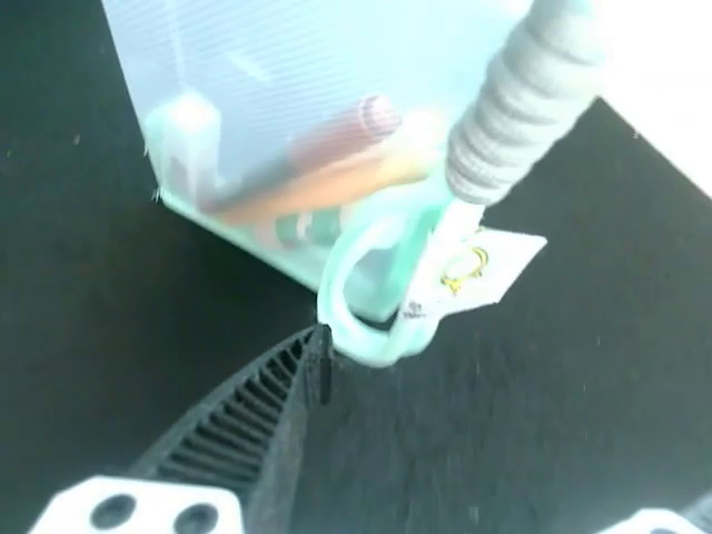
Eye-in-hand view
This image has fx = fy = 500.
**Question:** The spot at pixel column 23, row 171 vs the spot at pixel column 52, row 463: is the first one farther from the camera? Write 1 for yes and 0 for no.
**Answer:** 1

**Question:** Going by depth from the camera, is the spot at pixel column 656, row 187 the nearer one relative to the spot at pixel column 215, row 421? Write 1 for yes and 0 for no.
**Answer:** 0

**Question:** Which of the spot at pixel column 572, row 444 and the spot at pixel column 52, row 325 is at the front, depth-wise?
**Answer:** the spot at pixel column 52, row 325

**Question:** What's the camera depth reading for the spot at pixel column 660, row 98? A rough figure will do.
**Answer:** 0.33 meters

